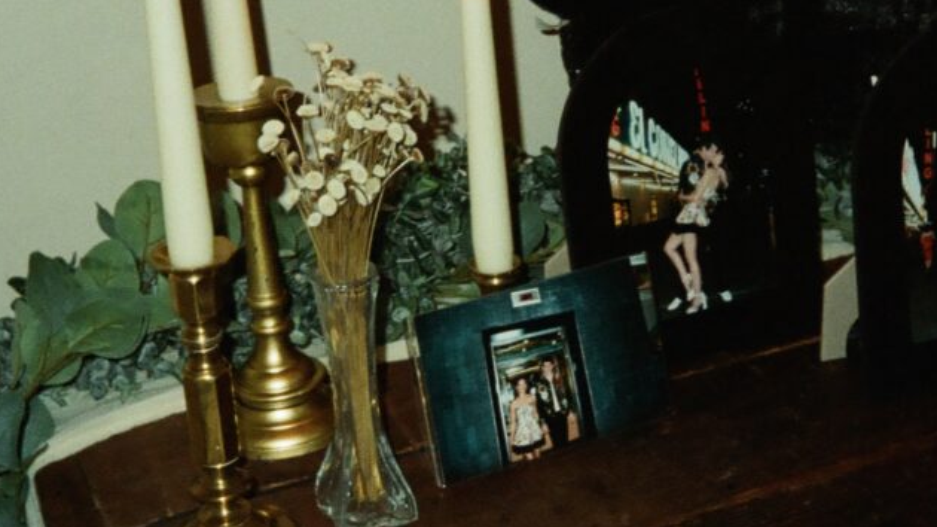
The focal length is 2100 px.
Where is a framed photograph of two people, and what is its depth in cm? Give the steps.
Location: (539, 368)
Endpoints: (426, 414), (649, 319)
Size in pixels = sqrt((649 - 426)^2 + (414 - 319)^2) = 242 px
Actual size: about 14.8 cm
Depth = focal length * actual size / size in pixels = 2100 * 14.8 / 242 = 128.4 cm
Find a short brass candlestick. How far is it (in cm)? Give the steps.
Location: (274, 359)
Endpoints: (213, 85), (289, 456)
Size in pixels = sqrt((289 - 213)^2 + (456 - 85)^2) = 379 px
Actual size: about 23.8 cm
Depth = focal length * actual size / size in pixels = 2100 * 23.8 / 379 = 131.9 cm
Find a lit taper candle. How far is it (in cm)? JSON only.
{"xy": [173, 87], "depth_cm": 113.8}
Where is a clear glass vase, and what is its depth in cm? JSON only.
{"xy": [357, 419], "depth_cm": 123.4}
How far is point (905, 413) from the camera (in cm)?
131.9
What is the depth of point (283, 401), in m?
1.321
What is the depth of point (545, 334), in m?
1.284
